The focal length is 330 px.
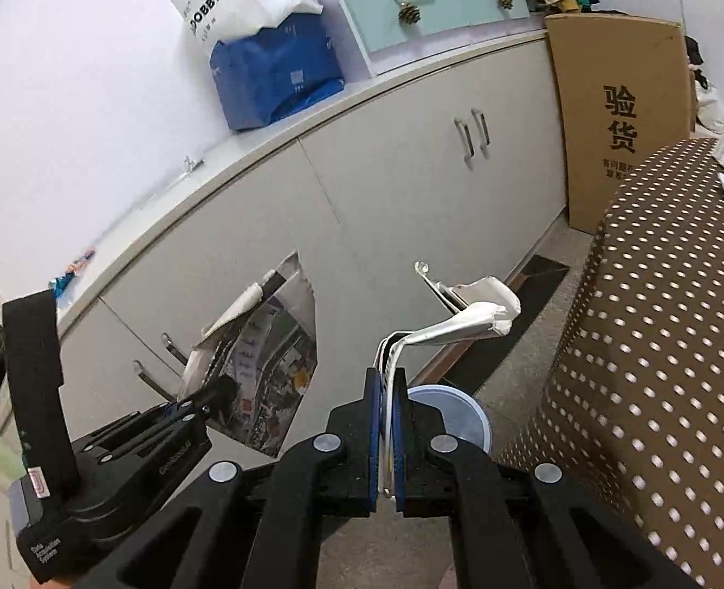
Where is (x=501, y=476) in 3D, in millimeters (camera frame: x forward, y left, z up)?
(68, -33, -45)

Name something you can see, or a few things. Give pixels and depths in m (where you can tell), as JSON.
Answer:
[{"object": "crumpled white packet", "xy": [470, 318]}, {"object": "blue bag", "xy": [275, 79], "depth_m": 0.534}]

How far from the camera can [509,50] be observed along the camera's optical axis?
0.640 m

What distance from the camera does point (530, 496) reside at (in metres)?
0.058

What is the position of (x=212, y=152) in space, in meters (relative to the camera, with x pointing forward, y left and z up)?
(0.670, 0.351, 0.326)

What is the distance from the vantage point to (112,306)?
1.254 ft

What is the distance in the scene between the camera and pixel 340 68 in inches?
25.15

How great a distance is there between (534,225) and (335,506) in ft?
3.711

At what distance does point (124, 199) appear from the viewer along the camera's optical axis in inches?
27.55

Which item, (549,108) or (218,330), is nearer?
(218,330)

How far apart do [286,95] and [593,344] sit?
2.150 ft

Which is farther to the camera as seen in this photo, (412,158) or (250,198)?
(412,158)

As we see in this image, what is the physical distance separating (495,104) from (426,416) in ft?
2.743

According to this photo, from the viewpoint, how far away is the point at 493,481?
0.200 ft

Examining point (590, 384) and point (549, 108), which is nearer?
point (590, 384)

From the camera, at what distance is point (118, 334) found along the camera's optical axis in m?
0.400

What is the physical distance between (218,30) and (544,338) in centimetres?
113.8

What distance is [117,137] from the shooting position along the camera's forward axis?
62.1cm
